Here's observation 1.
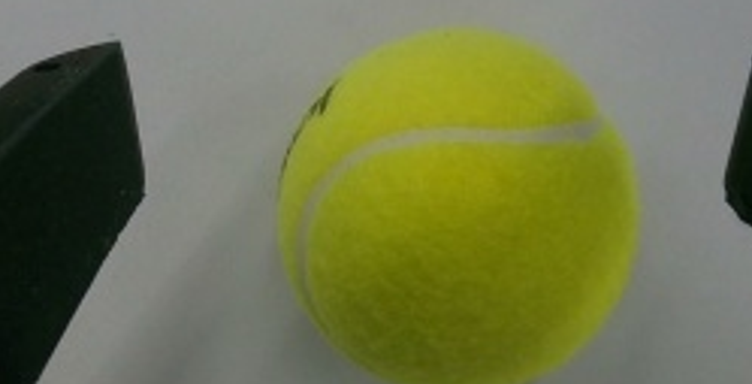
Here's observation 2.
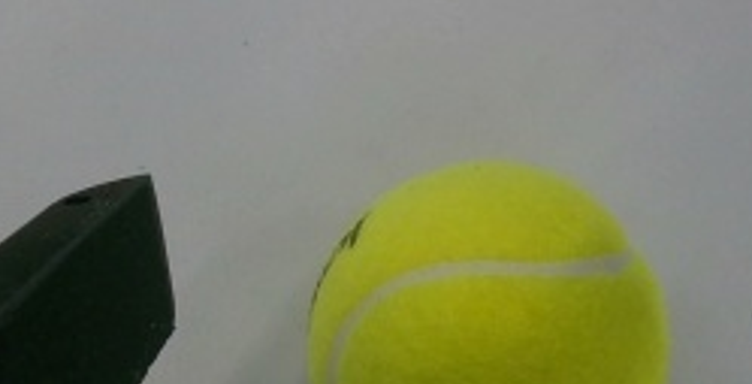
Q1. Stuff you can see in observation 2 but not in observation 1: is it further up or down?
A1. up

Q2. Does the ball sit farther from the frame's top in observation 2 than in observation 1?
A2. yes

